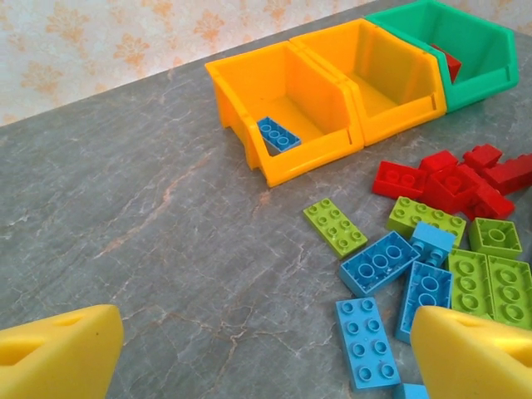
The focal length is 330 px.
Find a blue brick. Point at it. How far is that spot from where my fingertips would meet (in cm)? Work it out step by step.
Where the fingertips would meet: at (266, 321), depth ~ 9.4 cm
Blue brick: at (366, 348), depth ~ 24.1 cm
Ahead = object depth - fingertip depth = 24.1 - 9.4 = 14.7 cm
Right of the fingertips ~ 7.7 cm
Down from the fingertips ~ 7.6 cm
Distance = sqrt(ahead**2 + right**2 + down**2) = sqrt(14.7**2 + 7.7**2 + 7.6**2) = 18.3 cm
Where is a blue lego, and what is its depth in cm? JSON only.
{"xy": [274, 133], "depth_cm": 39.8}
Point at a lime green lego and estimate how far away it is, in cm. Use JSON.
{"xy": [331, 224], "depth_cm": 32.5}
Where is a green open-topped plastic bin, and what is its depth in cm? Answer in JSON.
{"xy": [483, 45], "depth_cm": 43.5}
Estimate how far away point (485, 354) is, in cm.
6.5
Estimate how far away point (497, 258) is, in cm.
28.4
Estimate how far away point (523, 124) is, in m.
0.411
